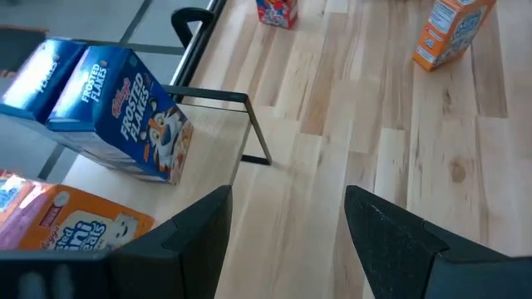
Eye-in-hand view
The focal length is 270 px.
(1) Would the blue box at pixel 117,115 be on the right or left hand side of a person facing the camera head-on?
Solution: right
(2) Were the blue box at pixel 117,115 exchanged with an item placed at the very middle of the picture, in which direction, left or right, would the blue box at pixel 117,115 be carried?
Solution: right
